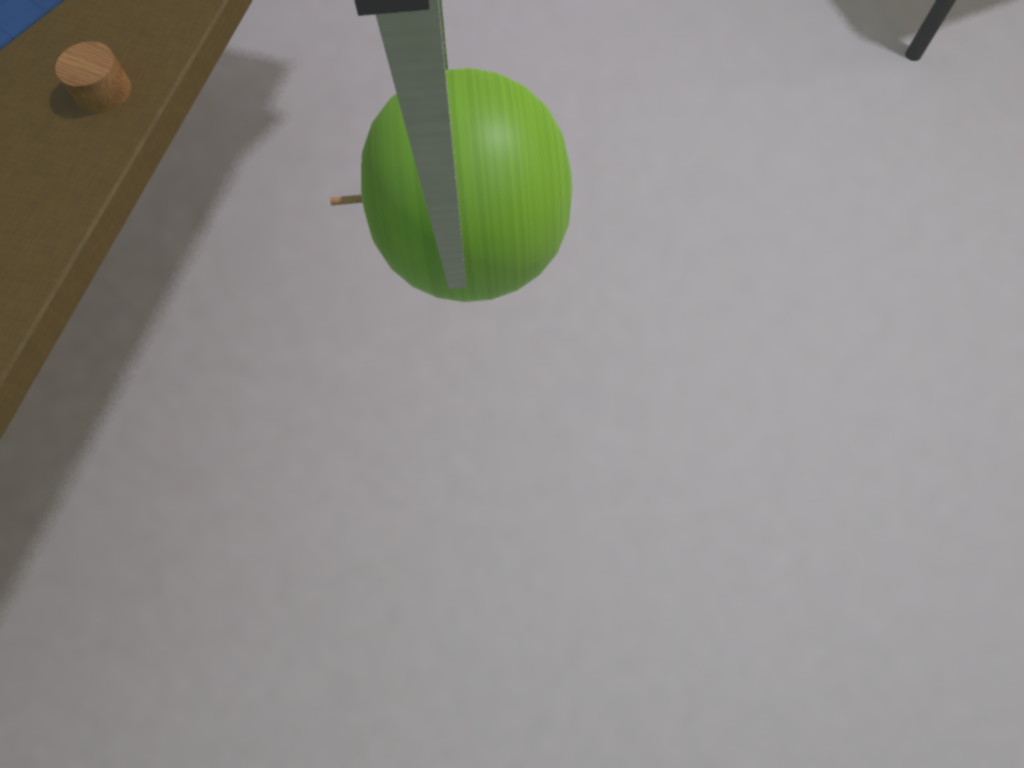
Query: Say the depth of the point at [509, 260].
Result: 224 mm.
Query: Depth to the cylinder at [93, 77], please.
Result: 561 mm.
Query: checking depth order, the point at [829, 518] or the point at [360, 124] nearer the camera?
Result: The point at [829, 518].
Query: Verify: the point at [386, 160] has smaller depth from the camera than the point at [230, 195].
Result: Yes.
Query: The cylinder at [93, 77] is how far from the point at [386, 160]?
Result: 460 mm.
